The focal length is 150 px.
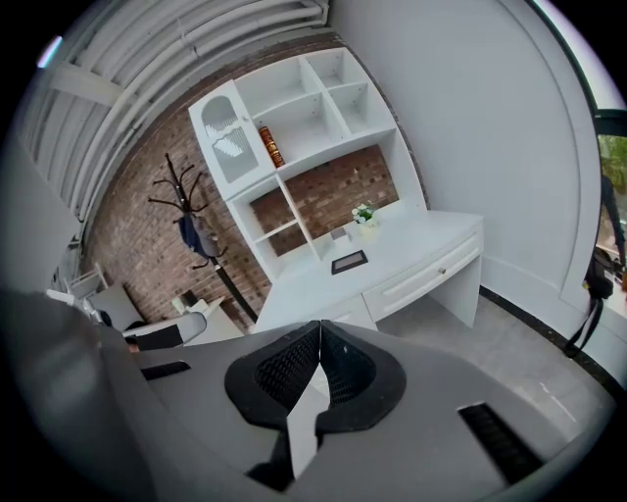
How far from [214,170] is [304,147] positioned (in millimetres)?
549

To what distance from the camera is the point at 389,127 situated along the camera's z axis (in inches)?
24.27

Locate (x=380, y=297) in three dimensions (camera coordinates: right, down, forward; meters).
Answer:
(0.196, 0.151, 0.447)

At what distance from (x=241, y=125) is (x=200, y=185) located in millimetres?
605

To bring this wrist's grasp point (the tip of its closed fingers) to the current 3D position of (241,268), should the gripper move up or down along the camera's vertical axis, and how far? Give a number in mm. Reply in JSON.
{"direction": "down", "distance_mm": 81}

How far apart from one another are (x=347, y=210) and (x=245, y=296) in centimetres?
105.4

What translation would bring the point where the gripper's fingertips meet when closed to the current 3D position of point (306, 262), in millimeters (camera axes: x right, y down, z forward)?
(-73, 13, 738)

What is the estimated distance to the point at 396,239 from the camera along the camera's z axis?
0.614 meters

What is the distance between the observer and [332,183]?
3.141 feet

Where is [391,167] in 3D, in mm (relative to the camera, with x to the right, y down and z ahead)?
(478, -562, 860)

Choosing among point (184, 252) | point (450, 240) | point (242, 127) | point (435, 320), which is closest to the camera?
point (450, 240)

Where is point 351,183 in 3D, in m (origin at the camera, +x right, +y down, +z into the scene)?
(0.217, -0.467, 0.968)

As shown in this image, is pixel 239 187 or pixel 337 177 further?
pixel 337 177

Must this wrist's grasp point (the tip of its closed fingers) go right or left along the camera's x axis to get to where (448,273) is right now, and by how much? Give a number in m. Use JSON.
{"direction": "right", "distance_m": 0.493}

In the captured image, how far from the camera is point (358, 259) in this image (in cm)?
59.8

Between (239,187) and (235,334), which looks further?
(235,334)

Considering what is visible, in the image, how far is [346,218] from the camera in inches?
40.53

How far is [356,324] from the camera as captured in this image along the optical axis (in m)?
0.467

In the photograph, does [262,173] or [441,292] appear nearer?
[262,173]

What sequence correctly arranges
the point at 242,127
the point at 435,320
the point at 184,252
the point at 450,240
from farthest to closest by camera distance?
the point at 184,252 → the point at 435,320 → the point at 242,127 → the point at 450,240

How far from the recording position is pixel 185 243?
26.80 inches

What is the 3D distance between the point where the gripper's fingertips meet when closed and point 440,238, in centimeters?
58.8

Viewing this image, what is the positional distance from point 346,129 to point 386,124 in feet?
0.859

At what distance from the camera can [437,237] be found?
0.478 metres

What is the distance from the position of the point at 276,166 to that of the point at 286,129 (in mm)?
345

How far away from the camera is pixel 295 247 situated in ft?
3.458

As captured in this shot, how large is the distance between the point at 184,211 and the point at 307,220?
78.0cm
